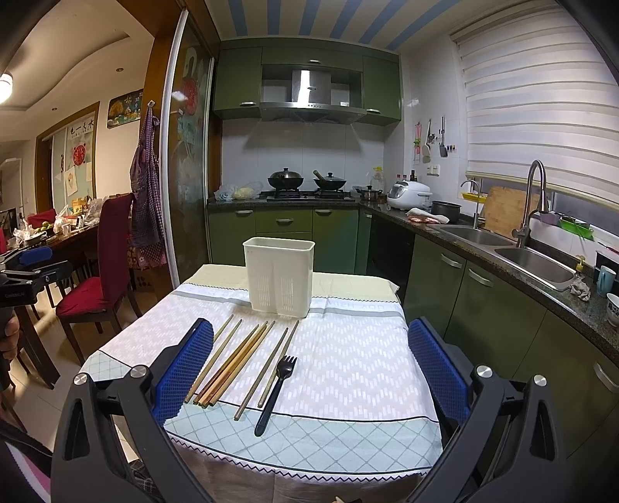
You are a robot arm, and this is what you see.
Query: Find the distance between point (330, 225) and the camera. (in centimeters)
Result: Around 201.3 cm.
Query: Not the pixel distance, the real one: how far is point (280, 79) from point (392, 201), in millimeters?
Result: About 1744 mm.
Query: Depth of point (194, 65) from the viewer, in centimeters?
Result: Approximately 116.7 cm.
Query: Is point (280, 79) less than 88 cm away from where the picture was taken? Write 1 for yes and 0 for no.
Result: 0
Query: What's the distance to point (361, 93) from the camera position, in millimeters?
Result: I'd say 1800 mm.
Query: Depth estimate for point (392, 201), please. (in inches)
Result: Estimated at 63.9 in.
